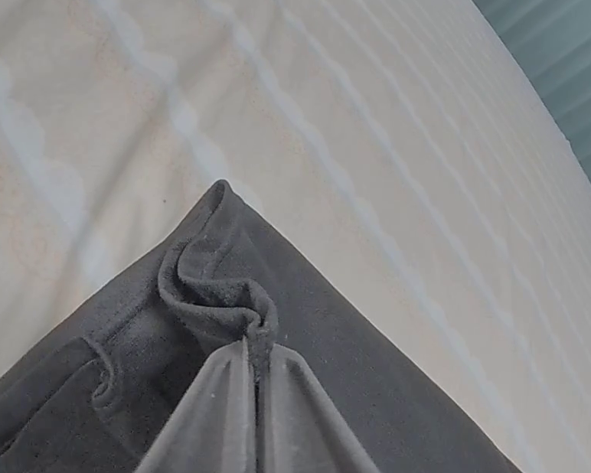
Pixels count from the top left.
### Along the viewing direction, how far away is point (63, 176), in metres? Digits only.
0.138

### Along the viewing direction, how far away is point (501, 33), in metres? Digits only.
1.279

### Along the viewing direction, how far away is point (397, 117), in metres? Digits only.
0.336

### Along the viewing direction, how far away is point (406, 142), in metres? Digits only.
0.331

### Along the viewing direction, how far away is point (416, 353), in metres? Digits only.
0.244

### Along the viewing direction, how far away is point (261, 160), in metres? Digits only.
0.212

